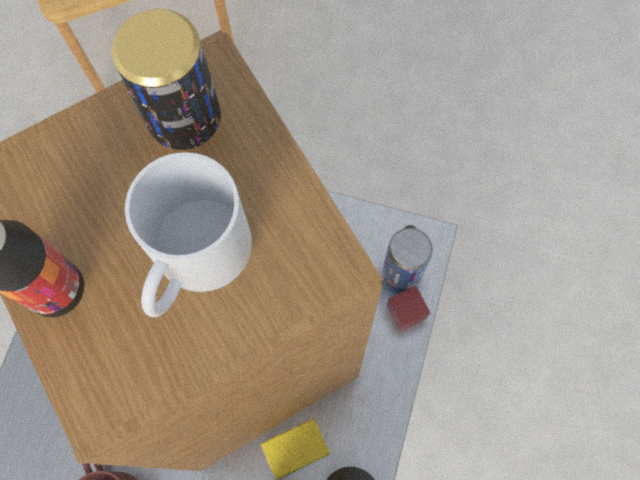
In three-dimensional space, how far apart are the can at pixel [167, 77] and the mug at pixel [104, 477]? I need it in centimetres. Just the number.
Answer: 78
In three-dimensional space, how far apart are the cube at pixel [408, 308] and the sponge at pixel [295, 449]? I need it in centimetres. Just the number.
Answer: 27
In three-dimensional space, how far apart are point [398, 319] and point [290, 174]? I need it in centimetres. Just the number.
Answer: 56
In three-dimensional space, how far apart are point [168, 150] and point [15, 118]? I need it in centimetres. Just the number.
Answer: 171
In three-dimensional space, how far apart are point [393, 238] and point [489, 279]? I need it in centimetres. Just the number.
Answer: 97
